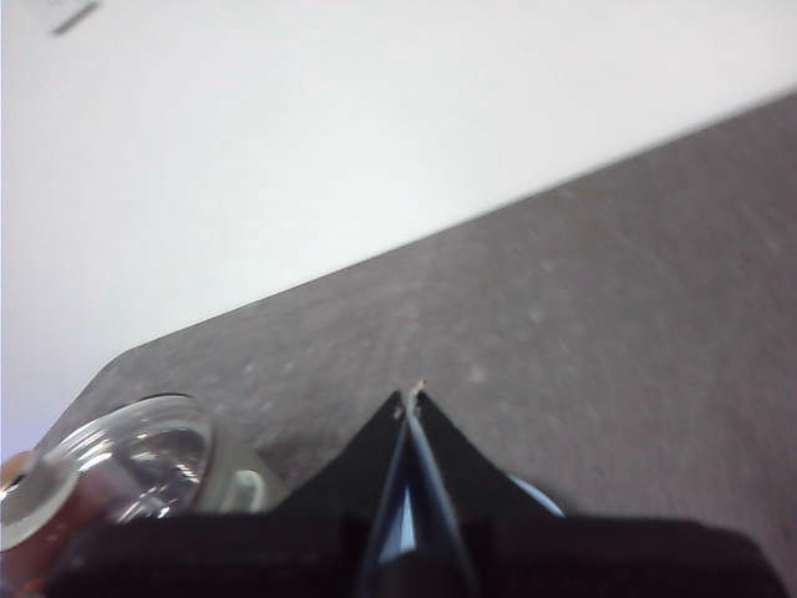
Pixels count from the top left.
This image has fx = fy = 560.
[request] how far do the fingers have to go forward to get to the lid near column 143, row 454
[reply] 29.1 cm
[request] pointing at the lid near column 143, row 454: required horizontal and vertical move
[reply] 22.8 cm to the left and 23.1 cm down
